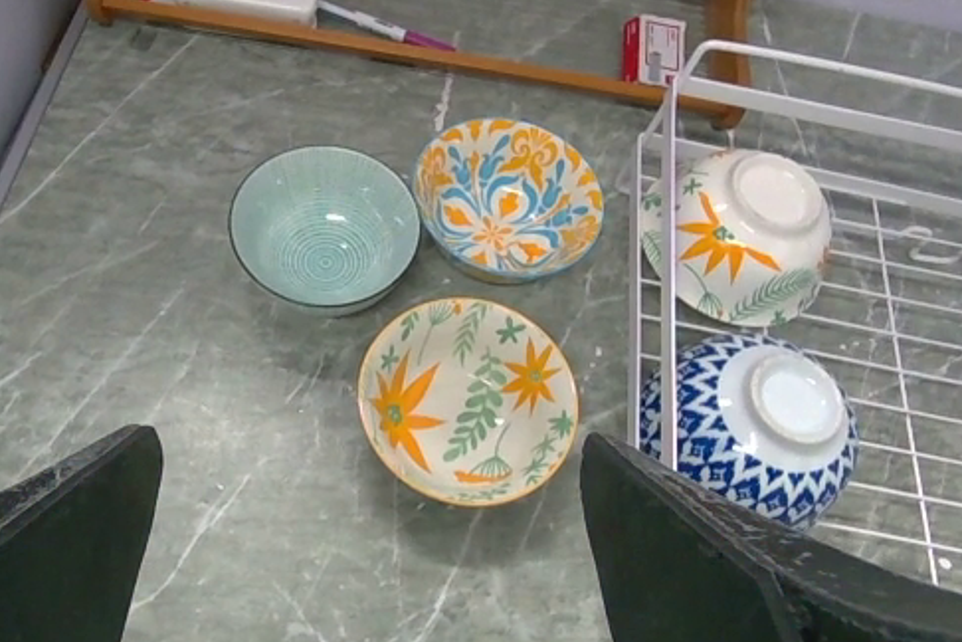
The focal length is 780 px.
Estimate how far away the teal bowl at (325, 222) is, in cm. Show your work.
Physical size ≈ 11.1 cm
Opposite edges: (240, 185), (406, 268)
Apparent size = sqrt((406 - 240)^2 + (268 - 185)^2) = 186 px
Depth = focal length * physical size / apparent size = 780 * 11.1 / 186 = 46.5 cm
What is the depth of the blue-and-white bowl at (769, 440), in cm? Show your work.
Physical size ≈ 9.3 cm
Opposite edges: (677, 386), (853, 463)
Apparent size = sqrt((853 - 677)^2 + (463 - 386)^2) = 192 px
Depth = focal length * physical size / apparent size = 780 * 9.3 / 192 = 37.8 cm
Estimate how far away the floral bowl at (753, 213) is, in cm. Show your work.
Physical size ≈ 8.6 cm
Opposite edges: (677, 237), (830, 237)
Apparent size = 830 - 677 = 153 px
Depth = focal length * physical size / apparent size = 780 * 8.6 / 153 = 43.8 cm
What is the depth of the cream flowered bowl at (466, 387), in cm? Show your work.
Physical size ≈ 12.0 cm
Opposite edges: (359, 402), (577, 402)
Apparent size = 577 - 359 = 218 px
Depth = focal length * physical size / apparent size = 780 * 12.0 / 218 = 42.9 cm
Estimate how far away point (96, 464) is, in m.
0.120
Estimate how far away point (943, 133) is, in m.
0.474
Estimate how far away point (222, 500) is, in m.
0.438
